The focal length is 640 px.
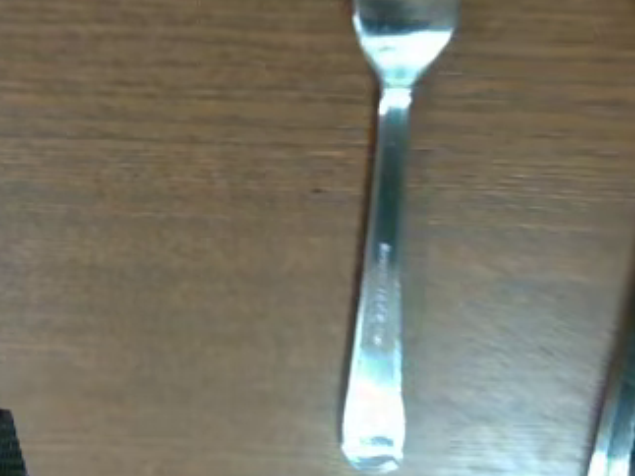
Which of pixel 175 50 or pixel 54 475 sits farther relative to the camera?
pixel 54 475

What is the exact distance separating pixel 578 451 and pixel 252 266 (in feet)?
0.394

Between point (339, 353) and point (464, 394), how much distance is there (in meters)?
0.042

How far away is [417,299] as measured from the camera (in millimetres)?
194

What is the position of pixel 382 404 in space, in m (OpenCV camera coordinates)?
(0.020, 0.052, 0.203)

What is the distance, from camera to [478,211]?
18.6 cm

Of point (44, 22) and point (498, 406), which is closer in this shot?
point (44, 22)

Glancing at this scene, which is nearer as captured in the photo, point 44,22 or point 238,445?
point 44,22

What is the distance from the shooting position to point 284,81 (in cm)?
17.8

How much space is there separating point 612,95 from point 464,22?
0.152 feet

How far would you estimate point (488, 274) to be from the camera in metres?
0.192

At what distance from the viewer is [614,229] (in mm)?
186

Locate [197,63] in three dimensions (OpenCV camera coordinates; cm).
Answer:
(-3.4, -4.9, 17.7)

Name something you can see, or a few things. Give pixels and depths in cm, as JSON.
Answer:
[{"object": "wooden table", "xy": [50, 152], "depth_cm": 18.6}, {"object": "fork", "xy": [382, 250], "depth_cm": 18.9}]

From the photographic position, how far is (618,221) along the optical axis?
0.186 m

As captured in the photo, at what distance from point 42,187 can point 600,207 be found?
0.164 metres

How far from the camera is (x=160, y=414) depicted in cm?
20.8

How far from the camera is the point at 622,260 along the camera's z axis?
0.189 m
